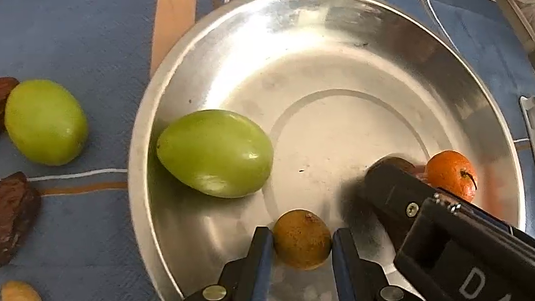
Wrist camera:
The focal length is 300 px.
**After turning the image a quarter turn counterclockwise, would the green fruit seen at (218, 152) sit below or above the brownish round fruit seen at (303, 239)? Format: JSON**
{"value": "below"}

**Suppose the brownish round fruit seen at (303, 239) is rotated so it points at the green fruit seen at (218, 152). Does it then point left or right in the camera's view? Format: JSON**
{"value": "left"}

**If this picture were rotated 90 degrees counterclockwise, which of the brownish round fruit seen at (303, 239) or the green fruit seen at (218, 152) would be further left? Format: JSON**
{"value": "the green fruit"}

